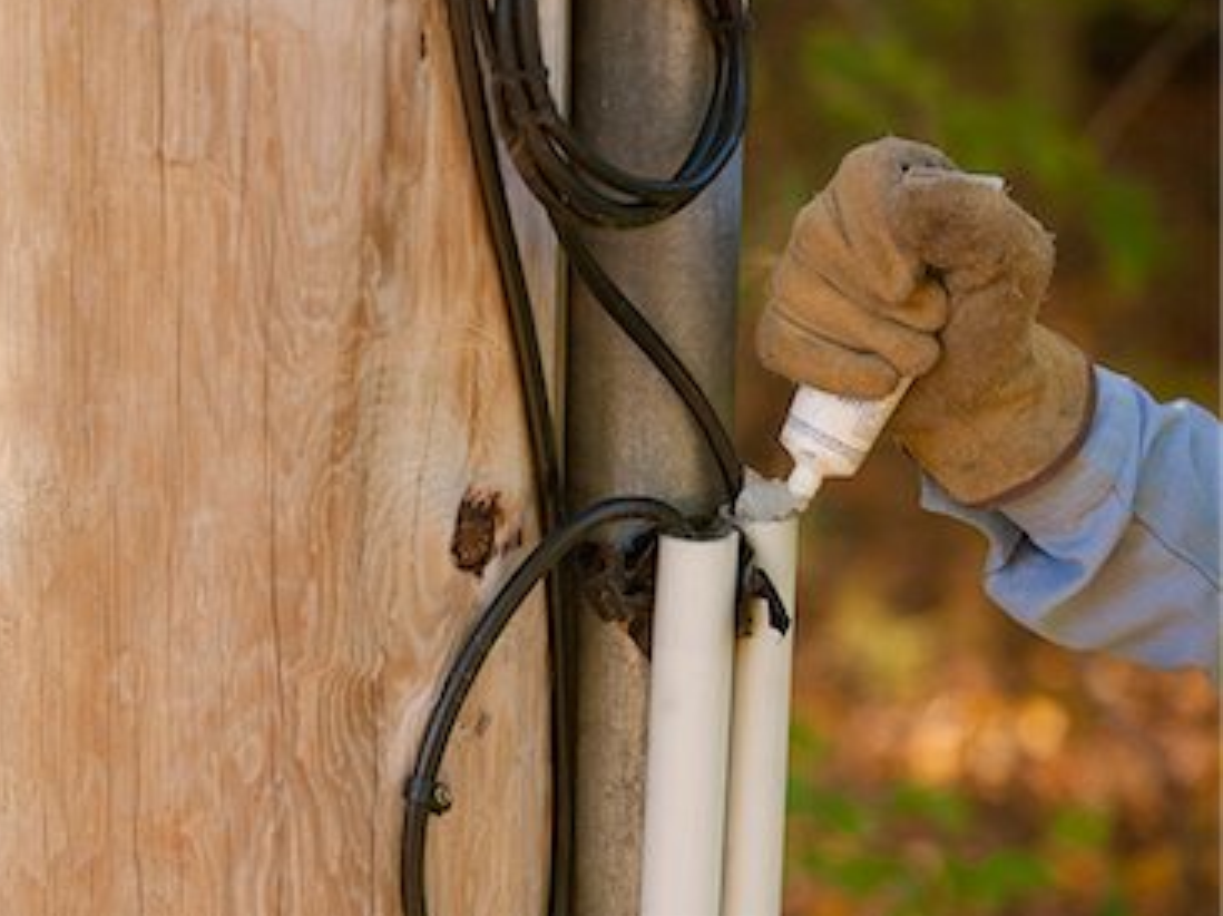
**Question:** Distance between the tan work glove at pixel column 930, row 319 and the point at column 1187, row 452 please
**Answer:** About 0.26 m, straight-line.

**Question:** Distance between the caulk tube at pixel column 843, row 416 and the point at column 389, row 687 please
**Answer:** About 0.25 m, straight-line.

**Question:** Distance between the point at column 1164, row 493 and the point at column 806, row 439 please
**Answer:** About 0.26 m, straight-line.

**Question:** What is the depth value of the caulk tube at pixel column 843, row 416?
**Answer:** Somewhere near 1.59 m.

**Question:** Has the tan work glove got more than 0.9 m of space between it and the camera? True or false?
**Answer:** True.

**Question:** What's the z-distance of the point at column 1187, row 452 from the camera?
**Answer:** Estimated at 1.77 m.

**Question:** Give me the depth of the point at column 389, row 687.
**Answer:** The camera is 1.50 m from the point at column 389, row 687.

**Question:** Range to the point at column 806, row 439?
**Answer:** The point at column 806, row 439 sits about 1.59 m away.

